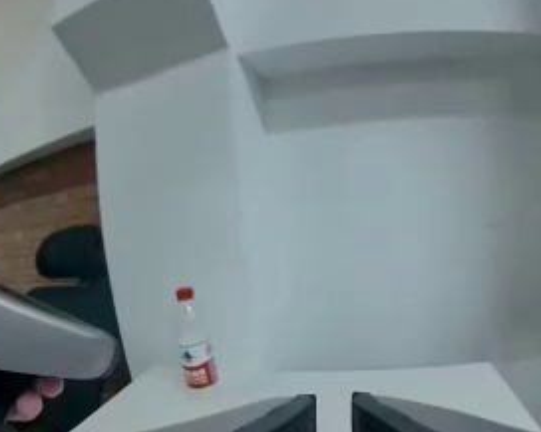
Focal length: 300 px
Question: Is point column 382, row 28 further away from the camera than point column 299, row 277? (Y/N)
Answer: N

Question: Tell me the distance from the viewpoint to point column 466, row 88. I need it in centimetres. Tell me briefly.
Answer: 62.1 cm from the camera.

Question: Kindly provide the distance between point column 466, row 88 and point column 299, row 277. I need it in centimetres. Answer in a sentence.
Answer: My estimate is 64.7 cm.

Question: Camera-to-point column 289, row 287 range (centimetres)? Tell me briefly.
Answer: 77.4 cm.

Question: Tell me how far into the scene point column 484, row 160 sits, measured from the camera. I need it in centimetres. Tell me briefly.
Answer: Somewhere near 61.4 cm.

